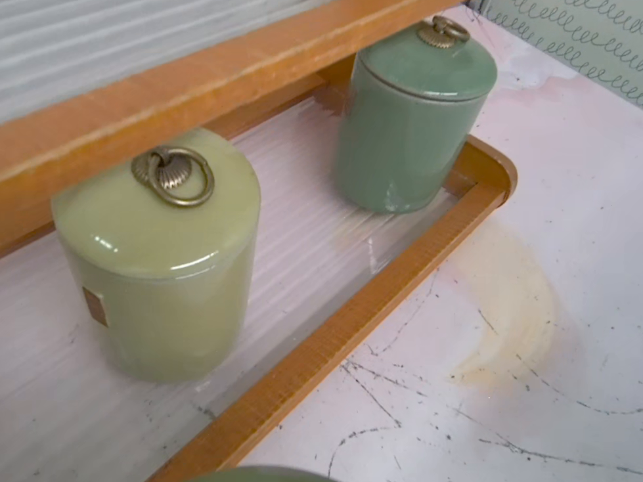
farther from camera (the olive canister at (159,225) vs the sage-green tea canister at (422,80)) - the sage-green tea canister
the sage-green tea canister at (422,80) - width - 74 millimetres
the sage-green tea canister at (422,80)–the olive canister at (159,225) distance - 167 millimetres
